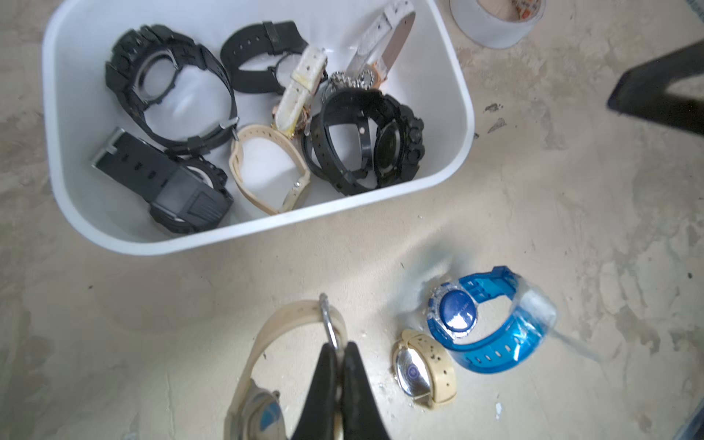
- If the robot kept only the left half of the image, would the tape roll at pixel (495, 32) still be visible?
(A) yes
(B) no
- B
- If you moved straight from the lens to each object at the same pace, which trip, to the blue watch at pixel (492, 355) or the cream-strapped watch at pixel (255, 130), would be slower?
(A) the cream-strapped watch
(B) the blue watch
- A
- Viewing this photo on a small screen that starts at the top and scrolls down, which of the tape roll at pixel (495, 32) or the cream-strapped watch at pixel (255, 130) comes into view first?
(A) the cream-strapped watch
(B) the tape roll
- B
- Suppose the cream-strapped watch at pixel (255, 130) leans over sideways onto the blue watch at pixel (492, 355). Which side of the cream-strapped watch at pixel (255, 130) should be propped, left or right, camera's view?
(A) right
(B) left
- A
- If the true camera distance of the blue watch at pixel (492, 355) were mistakenly recorded as the distance of the cream-strapped watch at pixel (255, 130), would the recorded value for the cream-strapped watch at pixel (255, 130) be too low or too high?
(A) too low
(B) too high
- A
- If this picture were rotated 90 degrees counterclockwise, which of the cream-strapped watch at pixel (255, 130) or the tape roll at pixel (495, 32) would be further left?
(A) the tape roll
(B) the cream-strapped watch
- A
